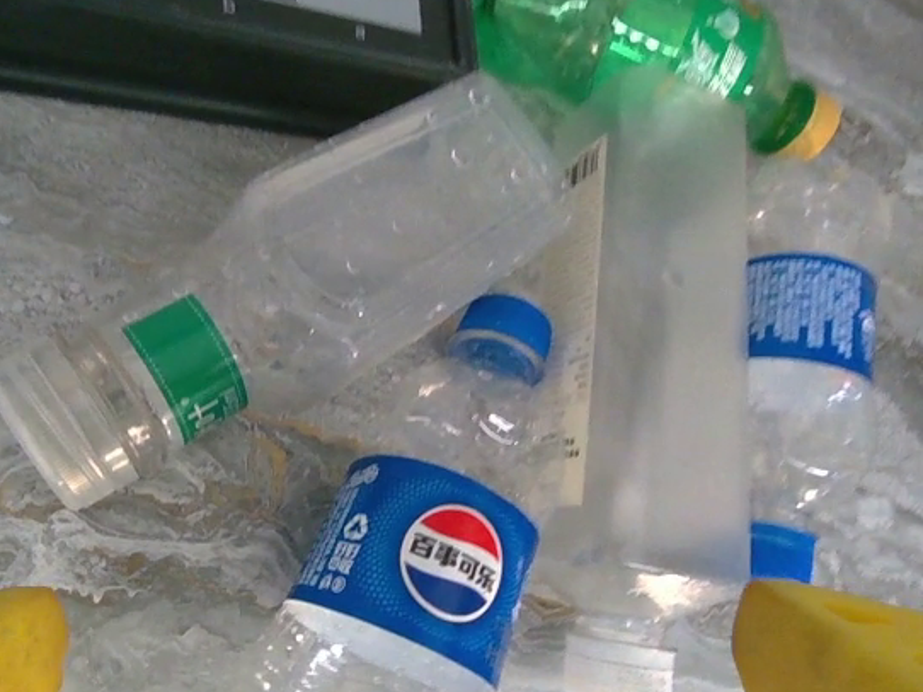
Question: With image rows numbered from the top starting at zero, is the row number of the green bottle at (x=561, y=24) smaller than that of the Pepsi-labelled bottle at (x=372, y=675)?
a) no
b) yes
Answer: b)

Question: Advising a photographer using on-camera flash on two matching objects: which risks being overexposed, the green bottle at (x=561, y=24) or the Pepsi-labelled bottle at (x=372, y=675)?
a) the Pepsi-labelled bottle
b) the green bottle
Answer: a)

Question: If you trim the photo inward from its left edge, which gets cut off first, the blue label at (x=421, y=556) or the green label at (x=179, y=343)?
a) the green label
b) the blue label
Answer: a)

